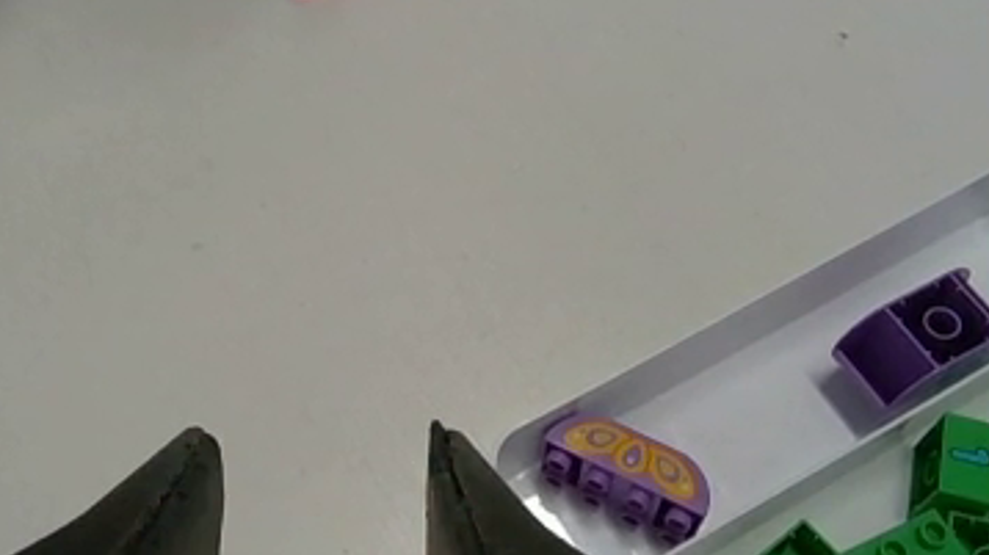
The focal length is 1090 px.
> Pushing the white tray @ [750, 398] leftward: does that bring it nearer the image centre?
yes
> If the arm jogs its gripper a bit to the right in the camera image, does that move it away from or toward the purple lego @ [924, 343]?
toward
